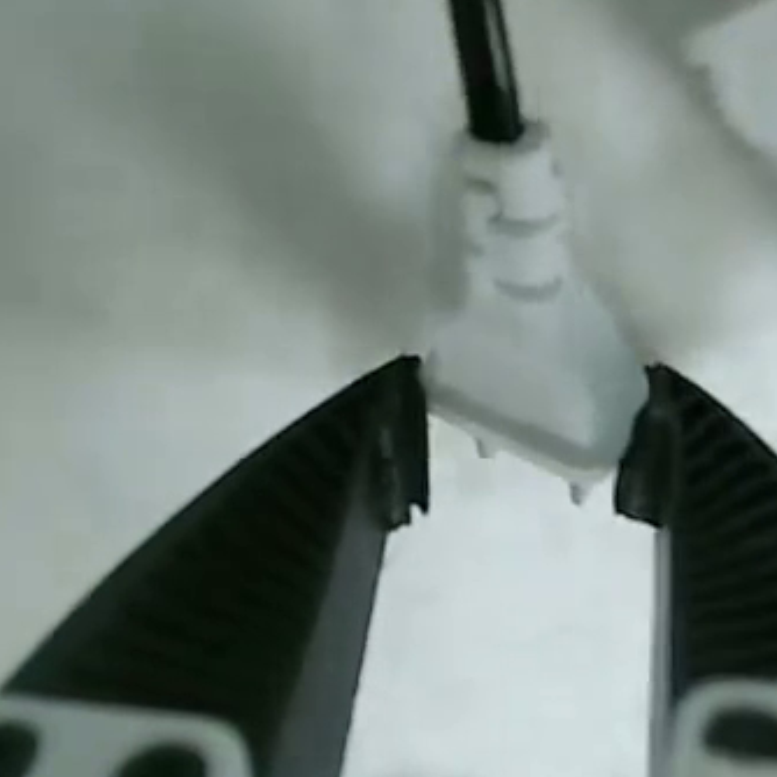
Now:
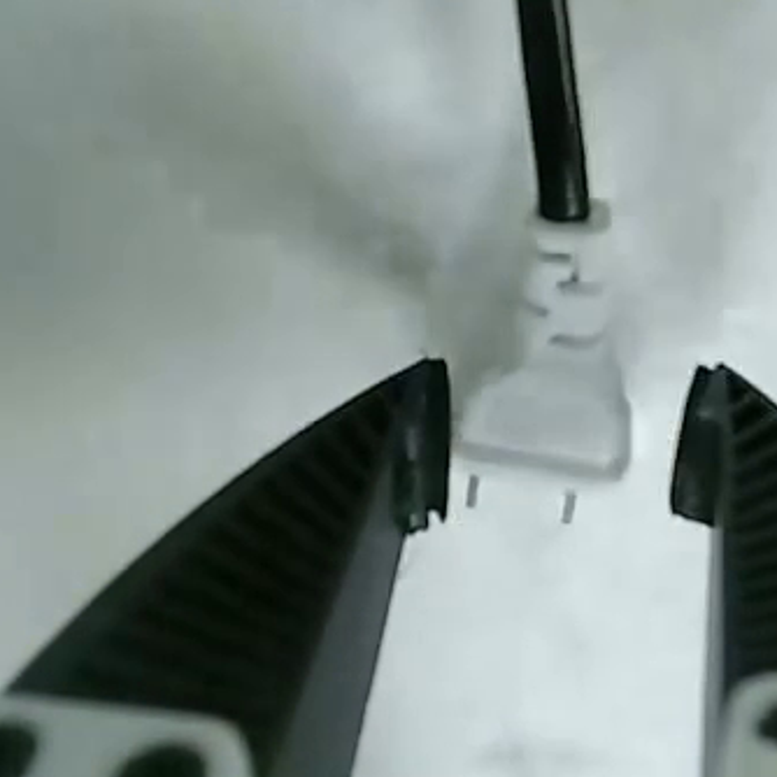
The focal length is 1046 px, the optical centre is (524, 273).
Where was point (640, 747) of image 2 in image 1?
out of view
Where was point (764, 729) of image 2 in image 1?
on the gripper
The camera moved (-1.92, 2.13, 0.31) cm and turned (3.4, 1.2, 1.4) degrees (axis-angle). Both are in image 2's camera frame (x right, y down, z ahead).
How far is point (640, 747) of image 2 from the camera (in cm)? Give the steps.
Match in image 1: out of view, so can't triangulate
Depth ≈ 17.5 cm
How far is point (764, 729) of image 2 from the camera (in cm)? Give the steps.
Match in image 1: it moves with the camera, so can't triangulate
Depth ≈ 7.4 cm
